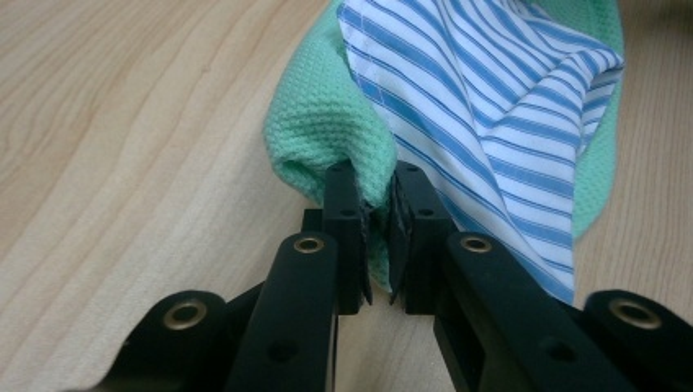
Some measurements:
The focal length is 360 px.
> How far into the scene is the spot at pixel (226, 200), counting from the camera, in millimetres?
~132 mm
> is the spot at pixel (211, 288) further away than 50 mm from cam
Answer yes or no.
Yes
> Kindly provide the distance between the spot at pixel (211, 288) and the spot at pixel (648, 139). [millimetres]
~197 mm
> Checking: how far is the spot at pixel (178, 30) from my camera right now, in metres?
~0.165 m
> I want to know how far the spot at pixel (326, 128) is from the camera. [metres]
~0.089 m
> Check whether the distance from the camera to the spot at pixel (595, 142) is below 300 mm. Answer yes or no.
Yes
